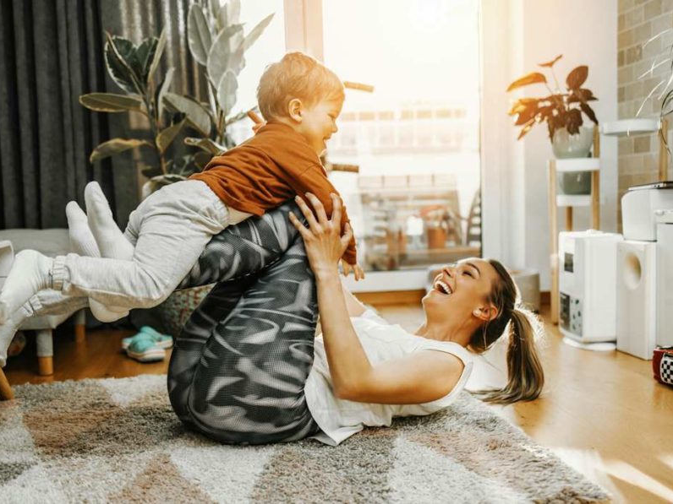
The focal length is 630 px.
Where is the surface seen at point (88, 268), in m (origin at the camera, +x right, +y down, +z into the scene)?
(-0.49, 0.03, 1.22)

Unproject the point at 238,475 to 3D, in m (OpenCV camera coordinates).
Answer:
(-0.20, 0.46, 1.26)

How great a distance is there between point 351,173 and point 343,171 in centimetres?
41

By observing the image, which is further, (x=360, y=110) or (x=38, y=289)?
(x=360, y=110)

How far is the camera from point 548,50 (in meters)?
3.43

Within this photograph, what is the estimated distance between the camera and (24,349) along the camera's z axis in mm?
2731

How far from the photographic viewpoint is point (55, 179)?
10.0ft

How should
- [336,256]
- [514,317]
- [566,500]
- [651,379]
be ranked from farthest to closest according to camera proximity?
[651,379], [514,317], [336,256], [566,500]

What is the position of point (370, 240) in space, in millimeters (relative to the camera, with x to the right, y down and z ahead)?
(210, -73, 3888)

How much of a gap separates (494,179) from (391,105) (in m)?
0.75

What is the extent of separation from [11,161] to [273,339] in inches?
90.6

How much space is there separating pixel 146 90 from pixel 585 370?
2165 millimetres

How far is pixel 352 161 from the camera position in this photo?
12.5 feet

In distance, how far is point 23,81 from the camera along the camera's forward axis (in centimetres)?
295

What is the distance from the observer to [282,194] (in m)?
1.45

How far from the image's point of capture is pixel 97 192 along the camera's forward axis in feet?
4.49

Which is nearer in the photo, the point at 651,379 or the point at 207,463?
the point at 207,463

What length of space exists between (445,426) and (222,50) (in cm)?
199

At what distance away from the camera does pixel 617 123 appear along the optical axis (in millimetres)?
2671

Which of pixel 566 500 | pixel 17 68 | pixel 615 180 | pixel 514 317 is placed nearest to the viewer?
pixel 566 500

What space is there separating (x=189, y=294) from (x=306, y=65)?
1.44m

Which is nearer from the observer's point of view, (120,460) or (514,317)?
(120,460)

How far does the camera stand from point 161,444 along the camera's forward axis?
145 centimetres
